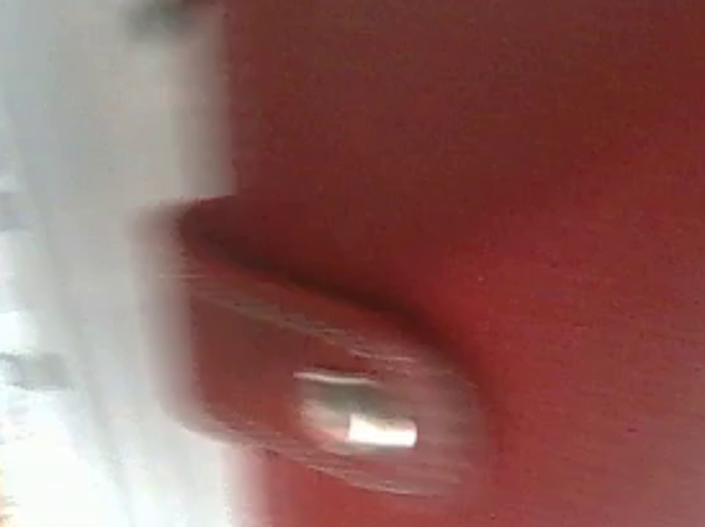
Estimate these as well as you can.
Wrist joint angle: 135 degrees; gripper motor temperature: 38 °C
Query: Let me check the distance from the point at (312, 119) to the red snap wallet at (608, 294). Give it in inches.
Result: I get 1.2 in.
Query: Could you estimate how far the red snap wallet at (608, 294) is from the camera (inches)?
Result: Somewhere near 3.0 in.
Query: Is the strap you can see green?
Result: No, it's red.
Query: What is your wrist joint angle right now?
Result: My wrist joint angle is 135 degrees.
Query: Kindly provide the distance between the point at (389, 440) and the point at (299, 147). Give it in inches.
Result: Best guess: 1.2 in.
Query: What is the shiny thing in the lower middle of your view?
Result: It looks like a metal snap button on a strap.
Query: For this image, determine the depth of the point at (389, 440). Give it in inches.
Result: Somewhere near 3.9 in.
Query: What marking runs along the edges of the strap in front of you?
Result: Lines that look like stitching run along the strap's edges.
